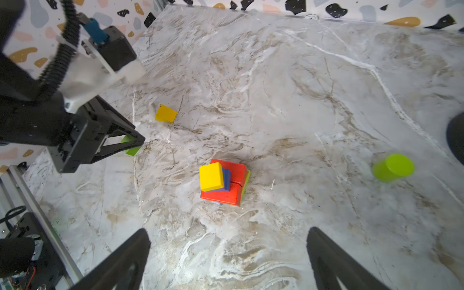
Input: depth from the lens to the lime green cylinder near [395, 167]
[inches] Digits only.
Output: 8.4
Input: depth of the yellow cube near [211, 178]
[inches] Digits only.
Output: 8.5
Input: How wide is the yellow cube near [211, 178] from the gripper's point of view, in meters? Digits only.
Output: 0.032
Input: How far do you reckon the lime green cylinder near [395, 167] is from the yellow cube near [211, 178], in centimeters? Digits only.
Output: 24.4
